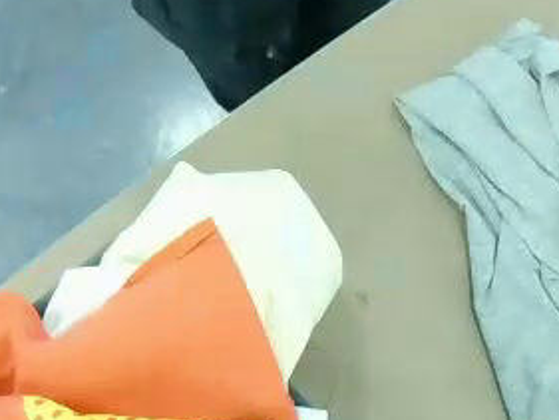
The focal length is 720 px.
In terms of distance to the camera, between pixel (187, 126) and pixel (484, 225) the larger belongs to pixel (187, 126).
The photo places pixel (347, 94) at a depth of 59.8 cm.
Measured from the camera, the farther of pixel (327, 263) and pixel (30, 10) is pixel (30, 10).
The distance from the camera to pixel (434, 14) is 61.5 cm.
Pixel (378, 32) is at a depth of 61.3 cm.
